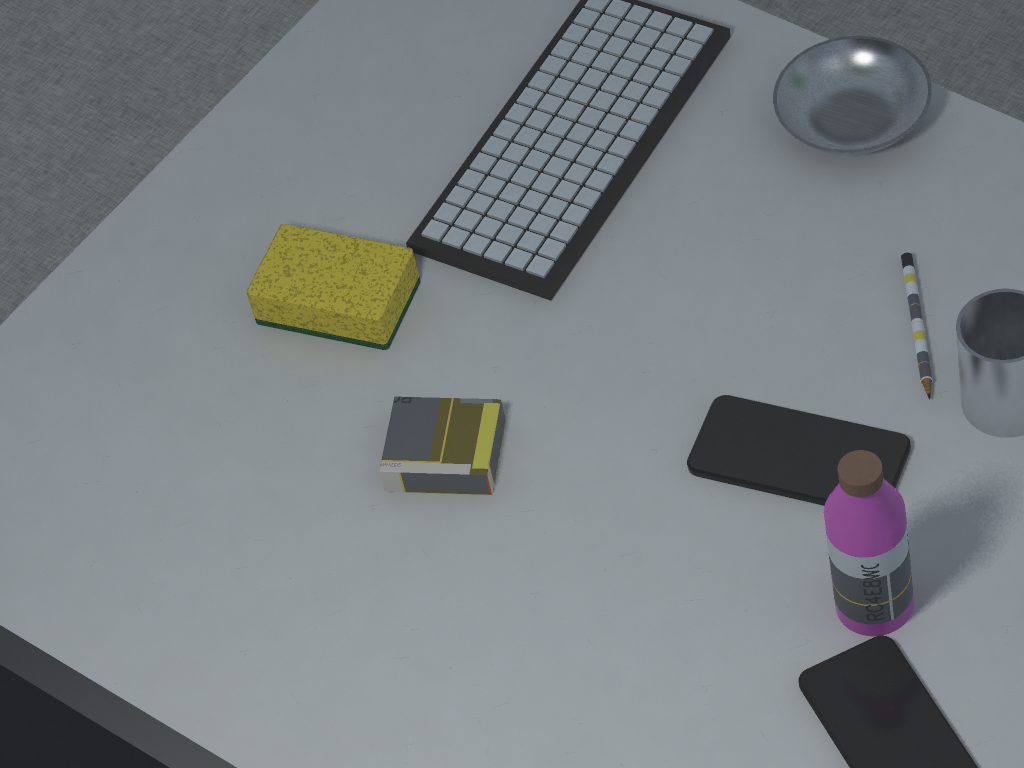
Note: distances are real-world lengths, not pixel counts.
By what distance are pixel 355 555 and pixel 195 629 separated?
0.129 meters

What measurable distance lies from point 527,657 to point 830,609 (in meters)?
0.218

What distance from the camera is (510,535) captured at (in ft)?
8.266

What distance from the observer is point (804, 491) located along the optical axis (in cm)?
249.6

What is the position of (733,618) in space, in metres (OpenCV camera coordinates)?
(0.157, 0.167, 2.446)

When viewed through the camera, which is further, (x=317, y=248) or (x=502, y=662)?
(x=317, y=248)

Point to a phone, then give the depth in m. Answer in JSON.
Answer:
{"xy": [786, 449], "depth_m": 2.522}

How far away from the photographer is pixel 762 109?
274.4cm

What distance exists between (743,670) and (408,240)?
48.4 cm

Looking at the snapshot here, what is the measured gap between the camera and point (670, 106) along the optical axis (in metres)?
2.741

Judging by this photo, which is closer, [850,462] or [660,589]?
[850,462]

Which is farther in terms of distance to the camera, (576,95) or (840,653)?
(576,95)

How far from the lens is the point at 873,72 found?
2740 mm

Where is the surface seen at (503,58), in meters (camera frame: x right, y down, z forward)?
(-0.007, -0.267, 2.820)

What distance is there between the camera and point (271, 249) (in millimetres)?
2673

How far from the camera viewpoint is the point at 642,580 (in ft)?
8.130

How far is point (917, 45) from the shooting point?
3676 millimetres

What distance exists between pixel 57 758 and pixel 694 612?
0.607 metres

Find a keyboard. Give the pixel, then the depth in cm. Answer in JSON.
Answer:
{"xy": [568, 143], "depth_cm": 272.8}
